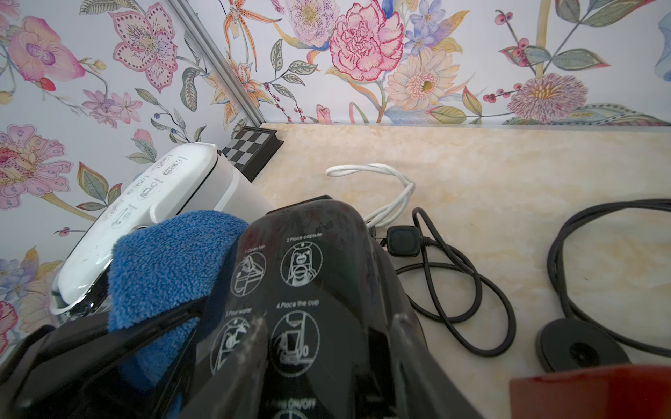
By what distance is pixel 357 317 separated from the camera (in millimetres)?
90

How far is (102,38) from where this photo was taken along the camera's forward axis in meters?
0.490

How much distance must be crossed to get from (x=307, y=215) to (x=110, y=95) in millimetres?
648

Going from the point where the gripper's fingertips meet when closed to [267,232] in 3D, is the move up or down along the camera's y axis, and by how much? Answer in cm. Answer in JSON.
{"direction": "up", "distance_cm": 3.4}

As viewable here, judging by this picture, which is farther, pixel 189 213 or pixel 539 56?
pixel 539 56

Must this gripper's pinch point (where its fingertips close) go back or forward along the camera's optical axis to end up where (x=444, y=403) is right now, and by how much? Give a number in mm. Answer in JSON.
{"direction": "back", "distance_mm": 38}

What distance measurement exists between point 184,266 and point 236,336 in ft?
0.205

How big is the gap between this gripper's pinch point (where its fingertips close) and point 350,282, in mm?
21

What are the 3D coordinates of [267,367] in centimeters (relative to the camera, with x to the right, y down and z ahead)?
(-2.2, 5.7, 8.6)

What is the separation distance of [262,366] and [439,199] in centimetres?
35.4

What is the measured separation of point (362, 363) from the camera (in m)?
0.080

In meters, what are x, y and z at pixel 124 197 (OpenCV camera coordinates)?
(-0.215, -0.004, 0.248)

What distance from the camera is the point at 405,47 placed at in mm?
407

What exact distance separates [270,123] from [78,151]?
0.473 metres

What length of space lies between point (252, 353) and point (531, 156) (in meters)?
0.446

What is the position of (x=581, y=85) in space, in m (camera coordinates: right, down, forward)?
(0.363, -0.154, 0.334)

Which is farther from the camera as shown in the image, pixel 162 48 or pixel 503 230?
pixel 162 48

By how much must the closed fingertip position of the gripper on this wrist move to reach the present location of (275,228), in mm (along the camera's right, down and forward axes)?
(-30, -37, 35)

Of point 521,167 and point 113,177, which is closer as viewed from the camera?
point 521,167

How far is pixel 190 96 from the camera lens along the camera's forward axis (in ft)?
2.111

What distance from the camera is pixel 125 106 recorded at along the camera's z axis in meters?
0.540

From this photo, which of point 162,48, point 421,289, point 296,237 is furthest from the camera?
point 162,48

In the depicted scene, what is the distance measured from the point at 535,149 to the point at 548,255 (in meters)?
0.172

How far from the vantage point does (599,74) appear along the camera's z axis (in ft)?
1.041

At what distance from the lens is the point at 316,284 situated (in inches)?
3.95

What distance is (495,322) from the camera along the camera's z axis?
0.263m

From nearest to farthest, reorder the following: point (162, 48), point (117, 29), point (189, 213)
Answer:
point (189, 213) < point (117, 29) < point (162, 48)
